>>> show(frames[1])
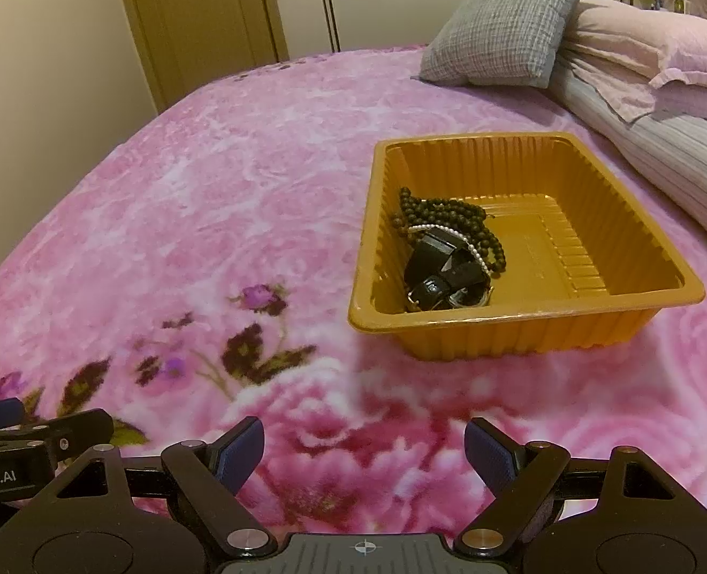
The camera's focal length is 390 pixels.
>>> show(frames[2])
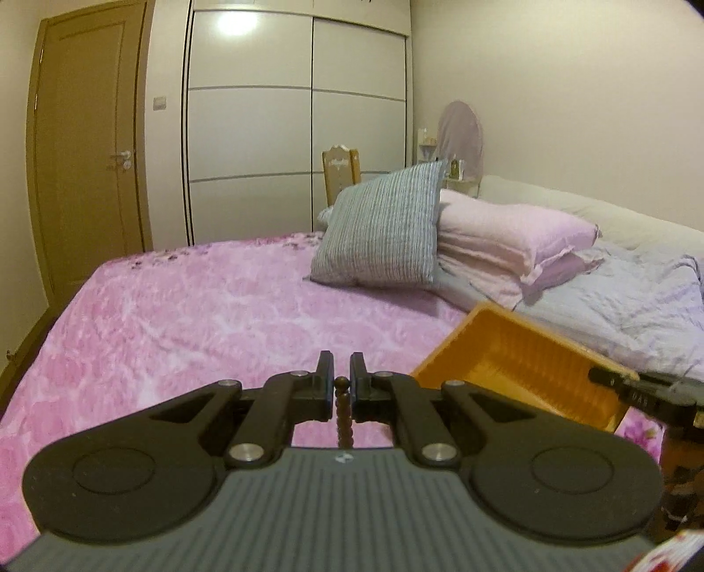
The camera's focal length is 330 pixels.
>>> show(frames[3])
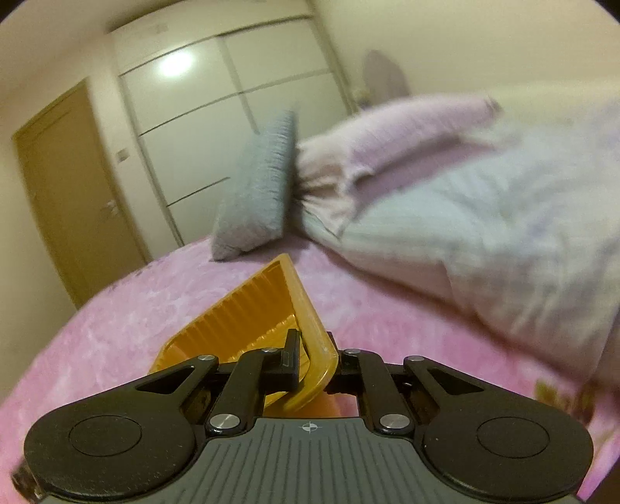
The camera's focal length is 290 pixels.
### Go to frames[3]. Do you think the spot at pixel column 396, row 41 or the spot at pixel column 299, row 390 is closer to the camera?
the spot at pixel column 299, row 390

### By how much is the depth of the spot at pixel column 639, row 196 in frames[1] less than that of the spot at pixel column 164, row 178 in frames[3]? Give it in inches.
62.4 inches

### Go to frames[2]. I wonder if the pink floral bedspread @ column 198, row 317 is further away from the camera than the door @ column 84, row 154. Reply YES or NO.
NO

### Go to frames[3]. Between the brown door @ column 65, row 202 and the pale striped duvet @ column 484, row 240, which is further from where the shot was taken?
the brown door

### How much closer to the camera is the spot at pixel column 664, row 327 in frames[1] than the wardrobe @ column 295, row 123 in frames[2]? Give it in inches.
73.8 inches

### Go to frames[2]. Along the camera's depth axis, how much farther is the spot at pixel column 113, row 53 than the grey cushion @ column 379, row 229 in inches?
~20.1 inches

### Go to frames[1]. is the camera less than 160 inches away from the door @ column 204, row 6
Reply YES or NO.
YES

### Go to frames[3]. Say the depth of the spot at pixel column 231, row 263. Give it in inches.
~31.0 inches

